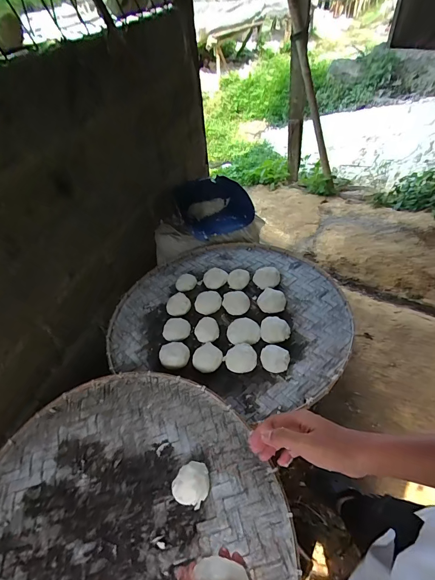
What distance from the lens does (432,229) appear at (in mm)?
2289

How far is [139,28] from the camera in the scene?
1078mm

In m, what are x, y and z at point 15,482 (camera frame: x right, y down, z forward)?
(-0.463, 0.441, 0.748)

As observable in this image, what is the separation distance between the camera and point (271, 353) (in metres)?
0.860

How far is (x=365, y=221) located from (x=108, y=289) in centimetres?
203.0

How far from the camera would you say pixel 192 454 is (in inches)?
28.11

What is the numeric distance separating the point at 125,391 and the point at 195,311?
0.318 metres

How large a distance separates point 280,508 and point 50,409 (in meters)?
0.607

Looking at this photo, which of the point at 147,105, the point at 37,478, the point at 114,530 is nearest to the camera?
the point at 114,530

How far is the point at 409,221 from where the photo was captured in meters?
2.341

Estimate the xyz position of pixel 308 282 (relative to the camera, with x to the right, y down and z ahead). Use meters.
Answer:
(0.297, -0.023, 1.064)

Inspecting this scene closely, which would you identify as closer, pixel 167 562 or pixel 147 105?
pixel 167 562

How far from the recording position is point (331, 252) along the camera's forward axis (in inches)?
89.73

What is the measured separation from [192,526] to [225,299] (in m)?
0.593

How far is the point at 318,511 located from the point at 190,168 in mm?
1547

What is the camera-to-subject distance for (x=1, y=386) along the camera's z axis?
814mm

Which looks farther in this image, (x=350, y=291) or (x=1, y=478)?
(x=350, y=291)

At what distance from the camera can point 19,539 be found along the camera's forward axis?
66.6 centimetres

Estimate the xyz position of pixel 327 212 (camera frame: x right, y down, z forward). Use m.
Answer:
(0.875, -0.612, 2.588)

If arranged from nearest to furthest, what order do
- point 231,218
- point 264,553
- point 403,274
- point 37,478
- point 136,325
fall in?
point 264,553 < point 37,478 < point 136,325 < point 231,218 < point 403,274

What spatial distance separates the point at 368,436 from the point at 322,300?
2.112ft

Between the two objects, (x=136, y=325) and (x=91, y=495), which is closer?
(x=91, y=495)

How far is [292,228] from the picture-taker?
2.542 meters
